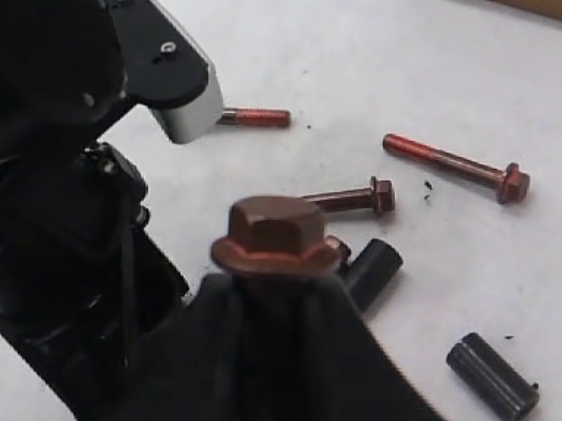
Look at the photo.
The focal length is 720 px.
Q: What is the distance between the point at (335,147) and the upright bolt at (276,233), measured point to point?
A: 27.4cm
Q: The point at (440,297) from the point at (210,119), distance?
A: 14.4cm
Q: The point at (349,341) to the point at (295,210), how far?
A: 2.3cm
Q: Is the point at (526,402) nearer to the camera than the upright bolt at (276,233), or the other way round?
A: The upright bolt at (276,233)
